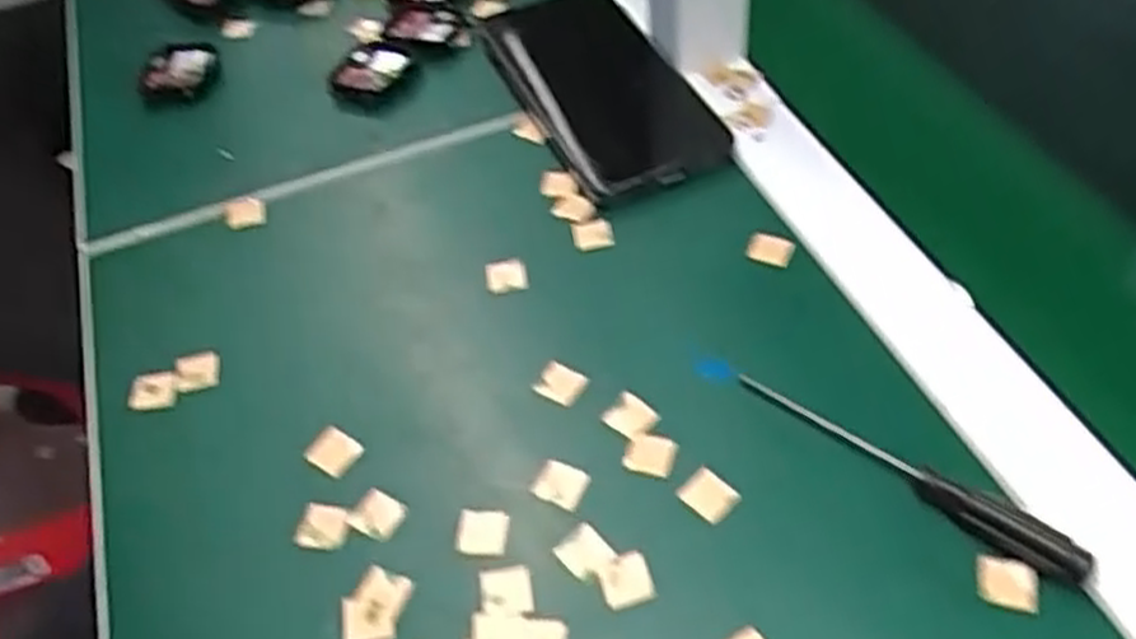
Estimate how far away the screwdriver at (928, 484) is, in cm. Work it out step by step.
Opposite edges: (707, 358), (1090, 577)
Real size across the line of sight ≈ 15.7 cm
Size in pixels = √((1090 − 707)² + (577 − 358)²) = 441 px
Focal length ≈ 990 px
Depth = focal length × real size ÷ size in pixels = 990 × 15.7 ÷ 441 = 35.2 cm
